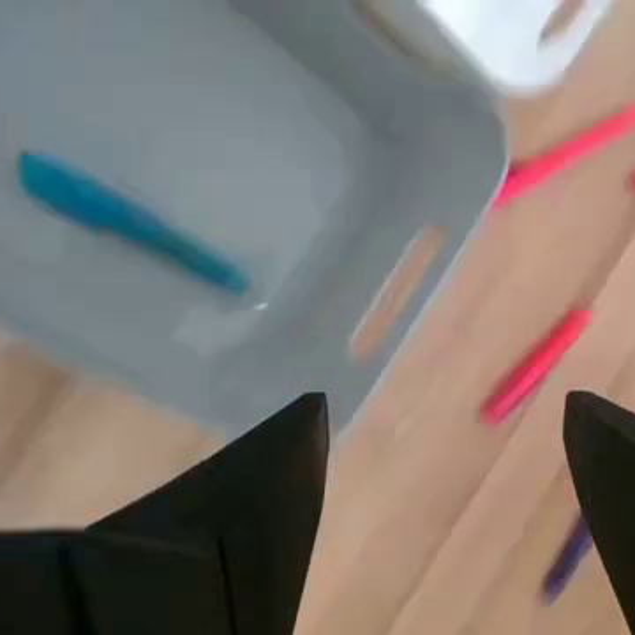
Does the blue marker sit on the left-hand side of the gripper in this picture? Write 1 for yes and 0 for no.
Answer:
1
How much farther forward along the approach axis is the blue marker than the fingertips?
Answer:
roughly 119 millimeters
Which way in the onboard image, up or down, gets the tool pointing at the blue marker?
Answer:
up
